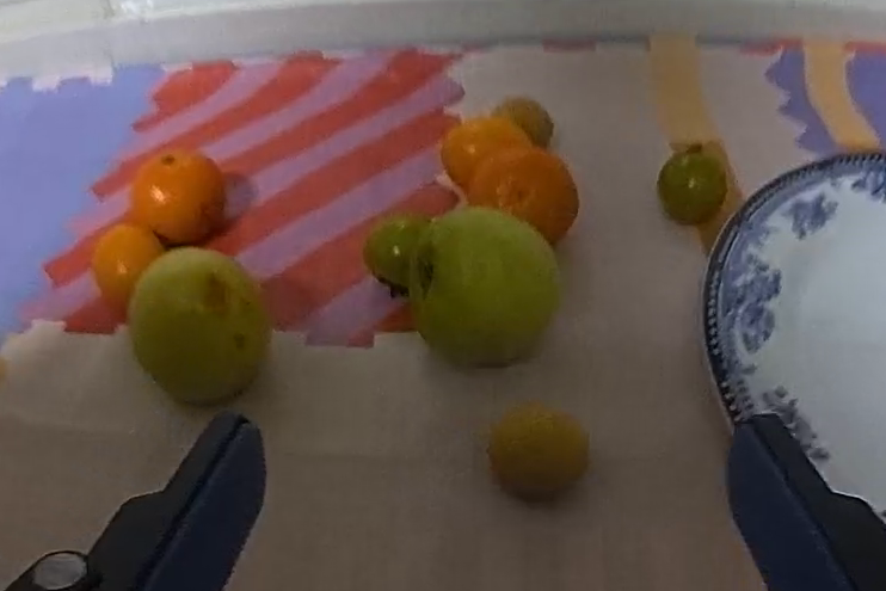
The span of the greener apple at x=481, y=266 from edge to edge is 0.047 m.
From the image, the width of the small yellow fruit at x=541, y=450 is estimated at 0.028 m.
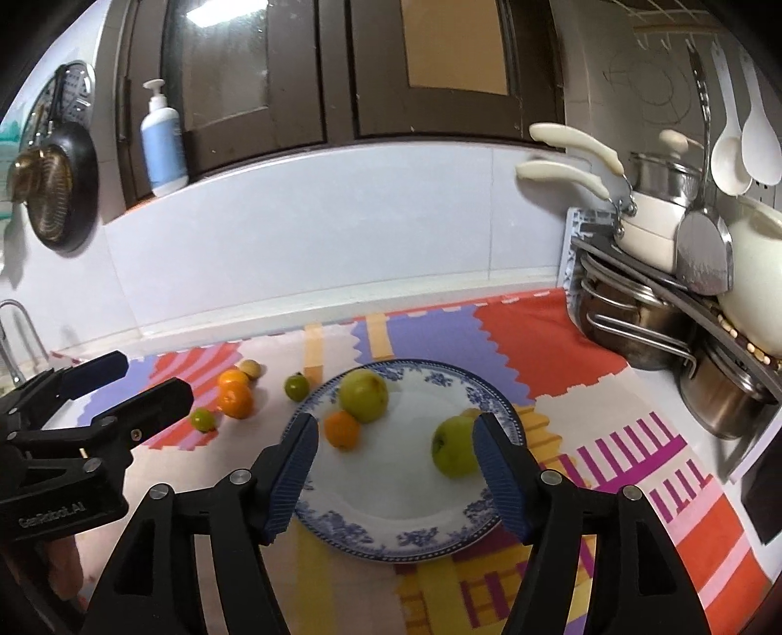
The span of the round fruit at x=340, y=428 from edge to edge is 0.035 m.
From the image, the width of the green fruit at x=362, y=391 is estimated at 0.050 m.
